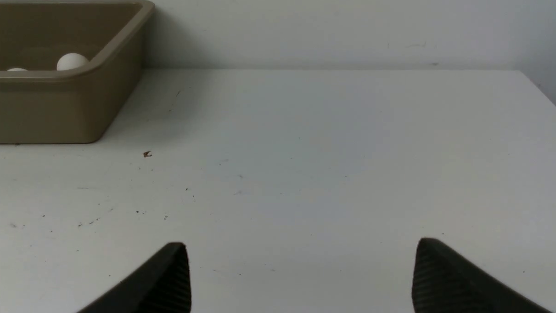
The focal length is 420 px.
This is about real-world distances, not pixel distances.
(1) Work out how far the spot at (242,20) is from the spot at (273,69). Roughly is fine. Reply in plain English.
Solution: Just about 78 mm.
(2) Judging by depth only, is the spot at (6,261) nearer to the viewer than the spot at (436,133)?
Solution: yes
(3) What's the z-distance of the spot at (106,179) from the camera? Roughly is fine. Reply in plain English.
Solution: Estimated at 389 mm.
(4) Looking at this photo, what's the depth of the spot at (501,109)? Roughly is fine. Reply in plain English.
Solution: Roughly 481 mm from the viewpoint.
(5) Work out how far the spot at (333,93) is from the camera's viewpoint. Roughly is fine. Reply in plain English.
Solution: Maybe 521 mm.
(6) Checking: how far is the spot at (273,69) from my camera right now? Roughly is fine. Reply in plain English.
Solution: I'd estimate 592 mm.
